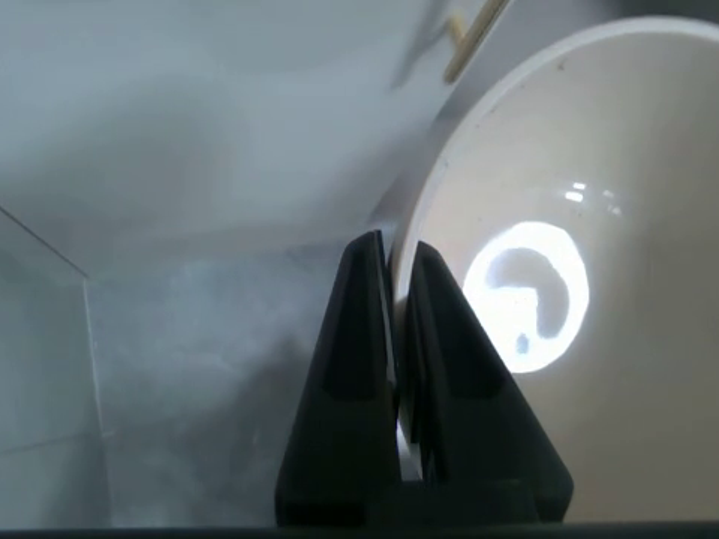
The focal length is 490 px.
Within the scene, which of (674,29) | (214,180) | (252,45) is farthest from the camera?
(214,180)

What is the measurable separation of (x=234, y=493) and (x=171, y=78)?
0.687 meters

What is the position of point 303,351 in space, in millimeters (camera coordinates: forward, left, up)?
(846, 98, -142)

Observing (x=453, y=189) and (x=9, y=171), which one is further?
(x=9, y=171)

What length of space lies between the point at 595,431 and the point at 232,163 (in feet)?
1.222

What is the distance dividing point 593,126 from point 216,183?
1.293 ft

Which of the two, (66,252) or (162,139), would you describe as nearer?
(162,139)

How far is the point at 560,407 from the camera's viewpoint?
161mm

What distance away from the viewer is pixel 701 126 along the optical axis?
0.435 feet

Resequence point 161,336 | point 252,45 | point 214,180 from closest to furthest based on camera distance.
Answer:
point 252,45
point 214,180
point 161,336

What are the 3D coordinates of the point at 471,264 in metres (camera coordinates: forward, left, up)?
(0.161, -0.036, 0.002)

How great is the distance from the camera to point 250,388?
812mm

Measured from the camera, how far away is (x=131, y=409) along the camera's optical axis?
761 mm

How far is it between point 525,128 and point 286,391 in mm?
751

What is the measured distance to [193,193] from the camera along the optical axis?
48.6 cm

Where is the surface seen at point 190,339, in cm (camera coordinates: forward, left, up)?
(79.7, 27.7, -11.5)

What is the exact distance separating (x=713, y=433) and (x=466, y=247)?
3.47 inches

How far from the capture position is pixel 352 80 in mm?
357

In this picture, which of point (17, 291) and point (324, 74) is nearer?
point (324, 74)

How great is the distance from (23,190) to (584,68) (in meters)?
0.435

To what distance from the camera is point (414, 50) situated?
1.108 feet

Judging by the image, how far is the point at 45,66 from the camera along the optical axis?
273 millimetres

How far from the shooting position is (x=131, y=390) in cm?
76.5
